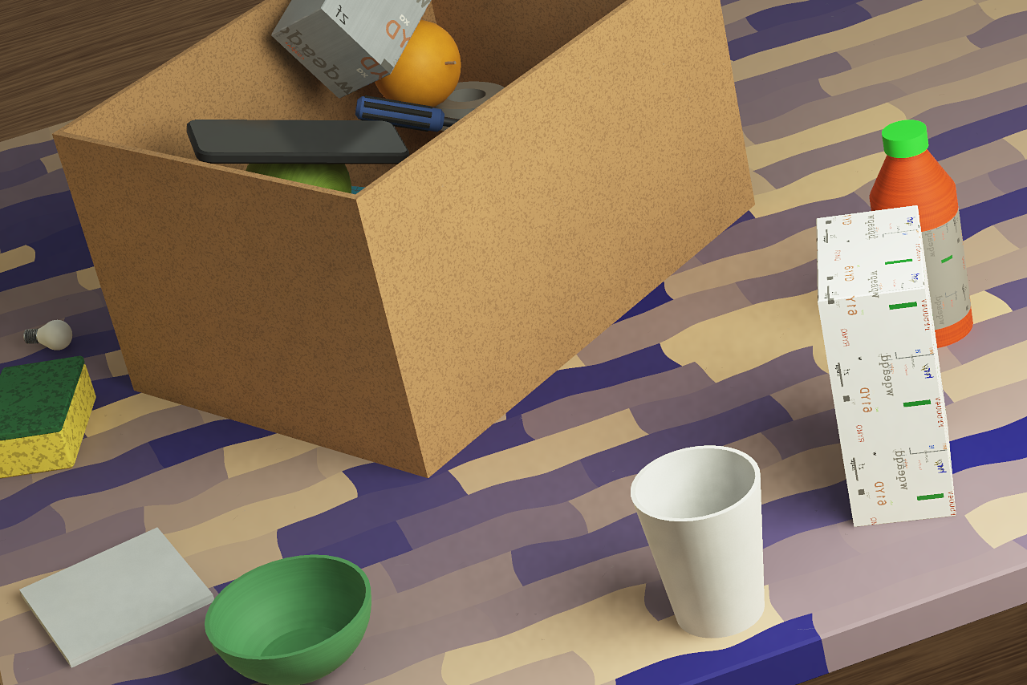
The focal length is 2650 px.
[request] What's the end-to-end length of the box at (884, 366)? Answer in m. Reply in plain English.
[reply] The physical length of the box at (884, 366) comes to roughly 0.20 m.
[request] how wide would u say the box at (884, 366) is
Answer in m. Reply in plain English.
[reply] The width of the box at (884, 366) is 0.07 m.
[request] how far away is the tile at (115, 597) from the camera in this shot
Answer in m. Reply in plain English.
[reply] In this image, the depth of the tile at (115, 597) is roughly 1.76 m.
